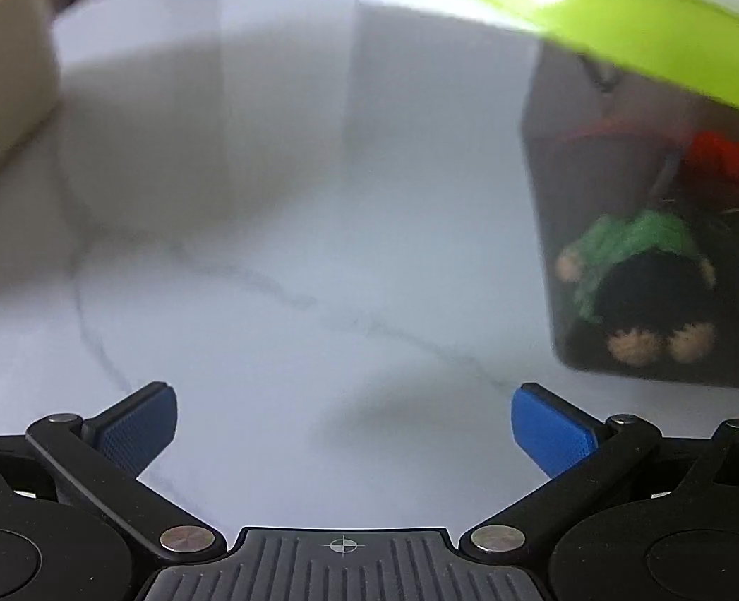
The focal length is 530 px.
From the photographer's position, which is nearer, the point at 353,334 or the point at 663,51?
the point at 663,51

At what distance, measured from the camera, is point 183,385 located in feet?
0.672

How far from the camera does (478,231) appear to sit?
0.282 metres

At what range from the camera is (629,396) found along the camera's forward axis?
221 mm

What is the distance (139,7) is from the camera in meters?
0.442

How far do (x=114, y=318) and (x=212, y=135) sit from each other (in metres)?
0.145

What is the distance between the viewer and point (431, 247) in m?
0.270

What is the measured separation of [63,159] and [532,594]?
0.333 m

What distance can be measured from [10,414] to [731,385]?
34.1cm

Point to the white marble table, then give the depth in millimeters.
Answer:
[271,230], 265 millimeters

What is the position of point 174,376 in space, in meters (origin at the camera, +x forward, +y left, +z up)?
(0.207, 0.080, -0.033)

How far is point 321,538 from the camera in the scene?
0.212ft

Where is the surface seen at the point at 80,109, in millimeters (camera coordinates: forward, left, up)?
(318, 206, 134)

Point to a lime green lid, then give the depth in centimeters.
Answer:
[624,4], 9.9 centimeters

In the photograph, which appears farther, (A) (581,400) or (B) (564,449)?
(A) (581,400)

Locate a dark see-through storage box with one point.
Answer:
(716, 244)

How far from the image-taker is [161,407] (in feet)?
0.401

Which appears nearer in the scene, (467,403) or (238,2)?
(467,403)

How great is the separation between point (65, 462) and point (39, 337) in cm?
16.3

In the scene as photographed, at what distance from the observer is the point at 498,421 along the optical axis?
0.212 m
